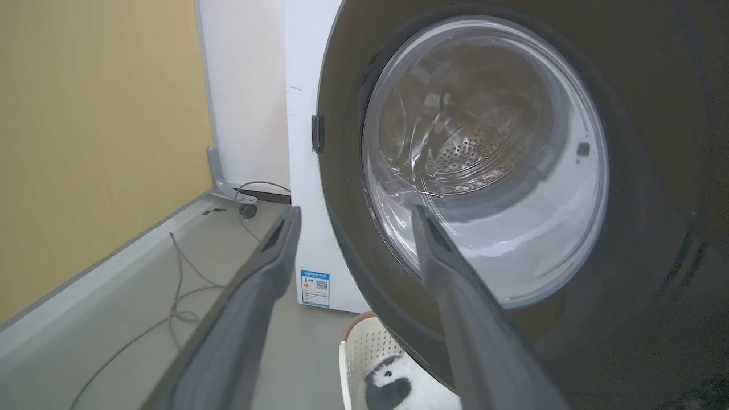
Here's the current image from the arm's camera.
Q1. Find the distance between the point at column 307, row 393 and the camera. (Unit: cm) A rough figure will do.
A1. It's 54 cm away.

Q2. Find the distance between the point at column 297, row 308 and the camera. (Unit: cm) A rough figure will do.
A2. It's 72 cm away.

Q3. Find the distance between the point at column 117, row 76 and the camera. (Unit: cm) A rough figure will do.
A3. It's 71 cm away.

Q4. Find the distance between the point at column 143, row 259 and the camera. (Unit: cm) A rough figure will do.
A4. It's 87 cm away.

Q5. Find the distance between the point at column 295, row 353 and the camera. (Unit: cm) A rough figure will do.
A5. It's 61 cm away.

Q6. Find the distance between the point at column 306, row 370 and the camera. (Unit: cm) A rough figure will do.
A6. It's 58 cm away.

